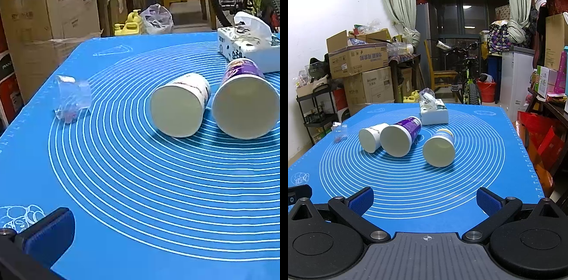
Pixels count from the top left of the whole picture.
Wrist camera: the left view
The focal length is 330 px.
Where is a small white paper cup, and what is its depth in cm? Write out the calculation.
Pixel: (179, 111)
Opposite edges: (149, 105), (206, 105)
Span in pixels = 206 - 149 = 57 px
True span ~ 6.8 cm
Depth = focal length * true span / span in pixels = 330 * 6.8 / 57 = 39.4 cm
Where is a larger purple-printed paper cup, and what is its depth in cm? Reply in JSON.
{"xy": [246, 106], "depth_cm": 37.0}
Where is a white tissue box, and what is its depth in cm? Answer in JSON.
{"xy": [253, 49], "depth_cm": 51.3}
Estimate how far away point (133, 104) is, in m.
0.47
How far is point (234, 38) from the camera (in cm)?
55.5
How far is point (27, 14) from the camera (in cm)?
102.6
